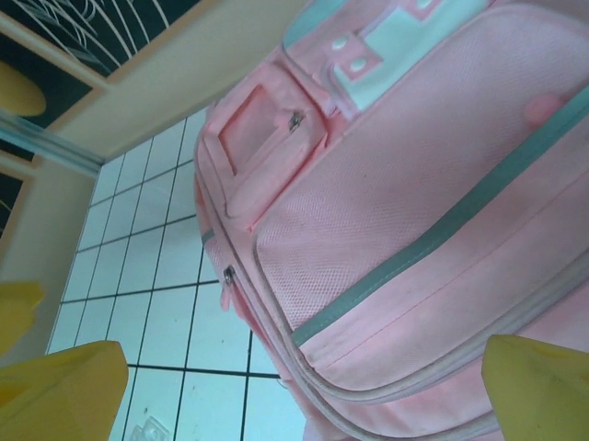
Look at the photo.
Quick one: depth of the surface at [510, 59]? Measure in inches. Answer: I'd estimate 7.3 inches.
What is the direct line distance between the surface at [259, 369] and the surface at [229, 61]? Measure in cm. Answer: The distance is about 43.5 centimetres.
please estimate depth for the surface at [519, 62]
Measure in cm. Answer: Approximately 18.2 centimetres.
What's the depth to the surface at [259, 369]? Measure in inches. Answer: Somewhere near 13.8 inches.
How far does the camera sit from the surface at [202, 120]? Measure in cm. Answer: Somewhere near 58.2 centimetres.
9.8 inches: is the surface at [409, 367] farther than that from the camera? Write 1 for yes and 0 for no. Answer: 0
